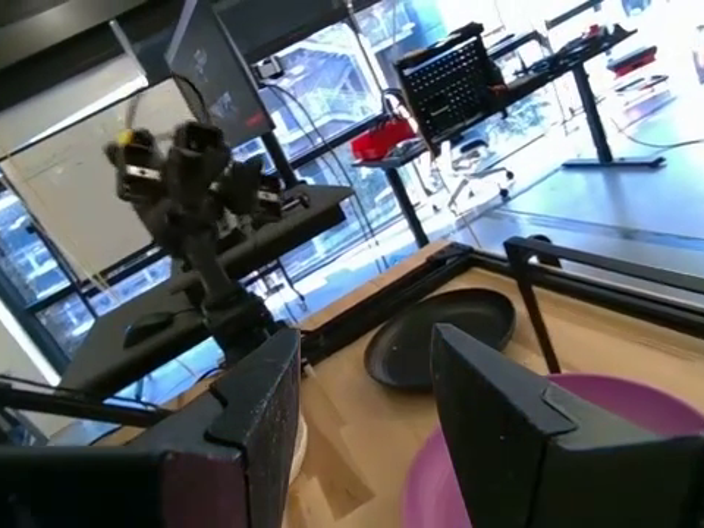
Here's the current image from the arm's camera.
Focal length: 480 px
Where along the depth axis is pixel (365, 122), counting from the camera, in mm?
approximately 3454 mm

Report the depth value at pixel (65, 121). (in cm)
approximately 290.4 cm

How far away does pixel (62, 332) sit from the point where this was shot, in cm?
approximately 322.6 cm

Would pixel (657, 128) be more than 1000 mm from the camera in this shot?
yes

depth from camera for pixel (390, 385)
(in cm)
approximately 55.3 cm

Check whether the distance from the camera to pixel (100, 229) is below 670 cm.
yes

